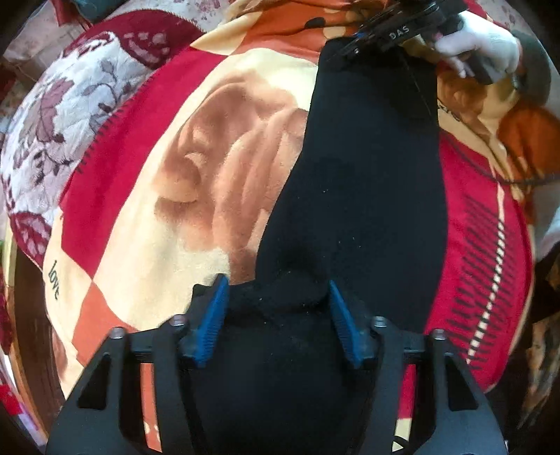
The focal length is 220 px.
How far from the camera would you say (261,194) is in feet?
0.519

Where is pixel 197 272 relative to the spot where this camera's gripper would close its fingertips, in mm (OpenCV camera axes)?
(-58, -3, 17)

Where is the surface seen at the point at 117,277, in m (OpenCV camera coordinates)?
(-0.133, 0.040, 0.139)

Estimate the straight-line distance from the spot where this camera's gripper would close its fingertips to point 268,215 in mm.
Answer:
51

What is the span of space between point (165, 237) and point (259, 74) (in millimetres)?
186

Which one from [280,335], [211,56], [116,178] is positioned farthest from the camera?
[211,56]

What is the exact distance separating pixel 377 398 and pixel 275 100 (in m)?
0.215

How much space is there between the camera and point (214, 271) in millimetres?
146

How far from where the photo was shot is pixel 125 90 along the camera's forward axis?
0.717ft

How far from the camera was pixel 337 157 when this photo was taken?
0.138m

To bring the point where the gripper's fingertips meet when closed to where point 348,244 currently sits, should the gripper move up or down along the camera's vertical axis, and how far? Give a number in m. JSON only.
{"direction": "up", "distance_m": 0.026}

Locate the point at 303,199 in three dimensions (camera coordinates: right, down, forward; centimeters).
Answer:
(1.5, -1.8, 12.8)

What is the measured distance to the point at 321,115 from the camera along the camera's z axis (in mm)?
155

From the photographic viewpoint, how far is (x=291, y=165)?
0.159 metres

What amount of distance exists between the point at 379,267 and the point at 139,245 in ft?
0.564

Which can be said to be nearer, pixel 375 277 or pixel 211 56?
pixel 375 277

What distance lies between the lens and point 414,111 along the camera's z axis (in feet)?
0.512

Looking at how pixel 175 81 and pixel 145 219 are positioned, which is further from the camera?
pixel 175 81

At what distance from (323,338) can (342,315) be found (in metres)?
0.029

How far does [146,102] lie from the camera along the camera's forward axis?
19.0 cm

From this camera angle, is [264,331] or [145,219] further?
[145,219]

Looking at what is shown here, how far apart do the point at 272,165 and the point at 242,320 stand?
4.49 inches

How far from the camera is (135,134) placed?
0.591ft

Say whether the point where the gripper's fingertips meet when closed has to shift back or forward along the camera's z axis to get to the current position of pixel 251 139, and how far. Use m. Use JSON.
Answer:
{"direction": "forward", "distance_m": 0.036}

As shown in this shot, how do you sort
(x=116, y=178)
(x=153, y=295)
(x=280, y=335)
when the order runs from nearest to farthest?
(x=280, y=335)
(x=153, y=295)
(x=116, y=178)

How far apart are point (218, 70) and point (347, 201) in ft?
0.726

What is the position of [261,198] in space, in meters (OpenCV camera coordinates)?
(-0.012, -0.022, 0.157)
